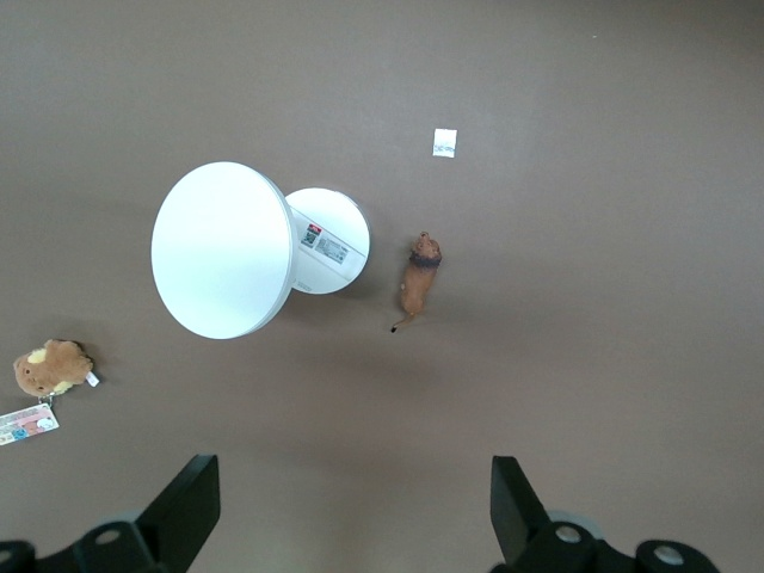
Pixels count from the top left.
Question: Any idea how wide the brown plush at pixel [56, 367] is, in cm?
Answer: 8.2

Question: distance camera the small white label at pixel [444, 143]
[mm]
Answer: 521

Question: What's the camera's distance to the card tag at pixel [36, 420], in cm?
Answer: 59.7

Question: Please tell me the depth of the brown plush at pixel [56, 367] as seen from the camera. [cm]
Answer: 55.4

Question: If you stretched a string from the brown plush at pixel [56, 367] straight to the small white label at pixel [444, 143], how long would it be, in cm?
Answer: 53.2

